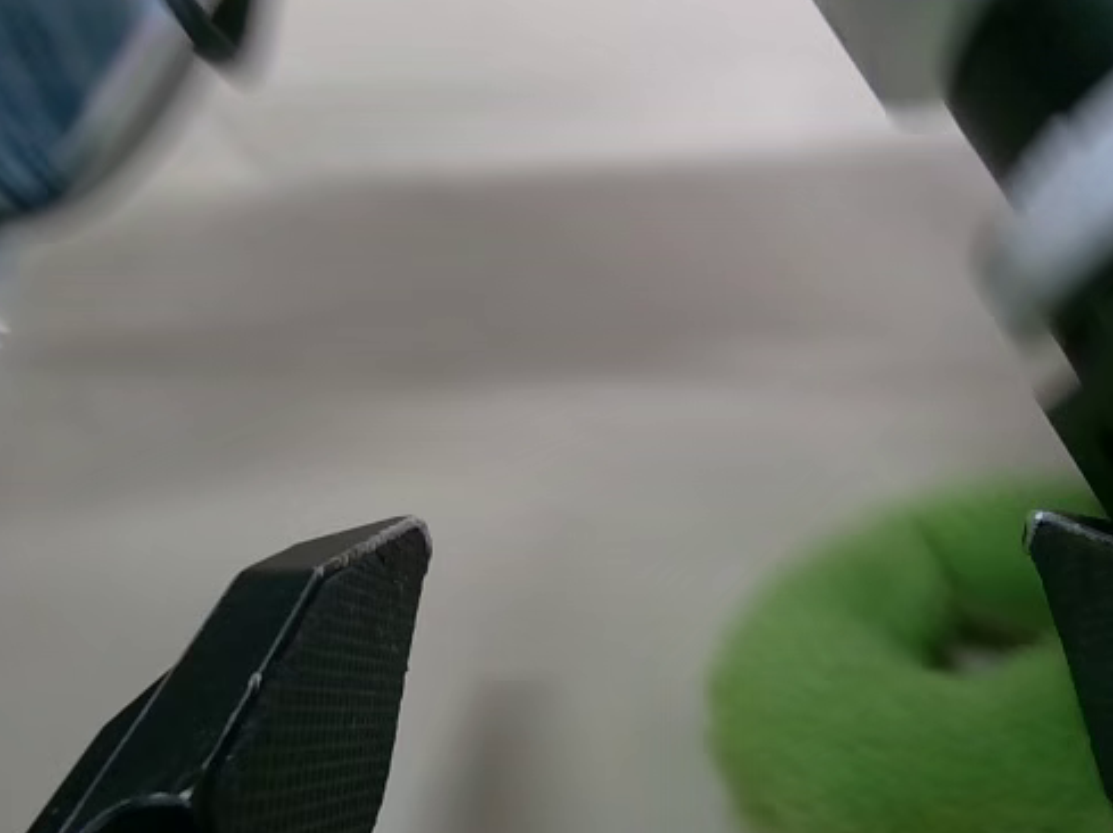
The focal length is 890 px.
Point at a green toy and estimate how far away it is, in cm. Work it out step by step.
Position in the image: (900, 765)
Endpoints: (711, 729), (1070, 686)
Apparent size = √((1070 − 711)² + (729 − 686)²) = 362 px
Actual size ≈ 3.9 cm
Distance = focal length × actual size / apparent size = 890 × 3.9 / 362 = 9.6 cm
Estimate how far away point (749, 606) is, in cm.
11.4
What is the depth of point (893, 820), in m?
0.090
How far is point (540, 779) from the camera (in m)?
0.107
